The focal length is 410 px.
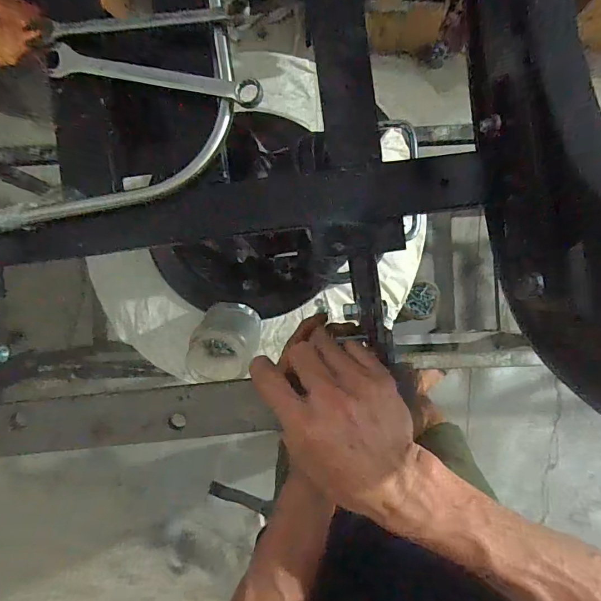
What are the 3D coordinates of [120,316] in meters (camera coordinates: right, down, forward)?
(-0.336, 0.031, 0.777)

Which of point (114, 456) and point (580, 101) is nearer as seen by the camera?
point (580, 101)

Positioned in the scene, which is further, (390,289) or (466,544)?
(390,289)

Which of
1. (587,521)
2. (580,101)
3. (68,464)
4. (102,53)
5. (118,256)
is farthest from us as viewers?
(68,464)

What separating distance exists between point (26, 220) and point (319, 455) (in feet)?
0.860

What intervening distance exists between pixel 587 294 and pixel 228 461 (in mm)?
1327

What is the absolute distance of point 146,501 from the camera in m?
1.498

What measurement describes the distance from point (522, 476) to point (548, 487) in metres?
0.104

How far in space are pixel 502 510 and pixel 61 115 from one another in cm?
42.1

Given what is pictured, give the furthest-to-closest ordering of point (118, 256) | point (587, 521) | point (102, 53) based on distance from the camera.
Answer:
point (587, 521), point (118, 256), point (102, 53)

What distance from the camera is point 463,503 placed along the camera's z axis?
0.278 m

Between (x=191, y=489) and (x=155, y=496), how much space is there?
130 millimetres

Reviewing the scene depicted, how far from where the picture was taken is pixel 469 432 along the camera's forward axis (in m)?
1.358

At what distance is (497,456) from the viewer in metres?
1.350

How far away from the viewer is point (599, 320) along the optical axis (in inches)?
9.44

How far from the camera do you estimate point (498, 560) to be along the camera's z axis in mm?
258

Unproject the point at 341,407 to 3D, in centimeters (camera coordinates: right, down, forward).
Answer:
(2.6, 6.7, 26.1)

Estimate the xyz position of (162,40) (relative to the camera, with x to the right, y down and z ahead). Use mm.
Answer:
(-101, -190, 303)

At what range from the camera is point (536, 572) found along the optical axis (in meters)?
0.256

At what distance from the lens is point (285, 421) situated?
27.4 cm

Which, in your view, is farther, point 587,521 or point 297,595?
point 587,521

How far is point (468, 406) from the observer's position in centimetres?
135.5

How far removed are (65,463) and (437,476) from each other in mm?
1655
